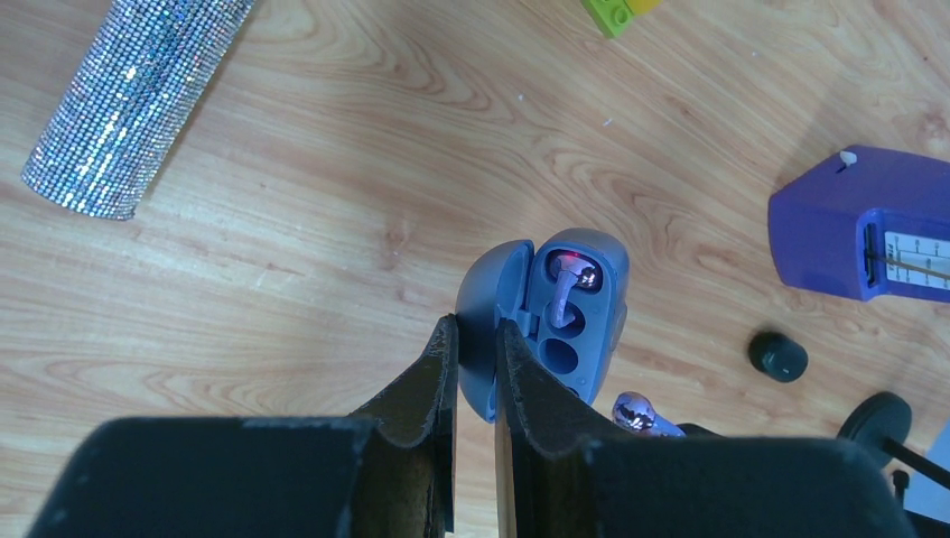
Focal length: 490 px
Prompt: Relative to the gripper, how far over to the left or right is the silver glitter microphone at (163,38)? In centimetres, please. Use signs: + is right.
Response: -12.7

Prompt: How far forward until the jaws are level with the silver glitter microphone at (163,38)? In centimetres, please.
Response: 11.2

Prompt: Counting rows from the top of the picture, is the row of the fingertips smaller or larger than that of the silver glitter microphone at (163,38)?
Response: larger

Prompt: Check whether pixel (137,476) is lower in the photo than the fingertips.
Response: yes

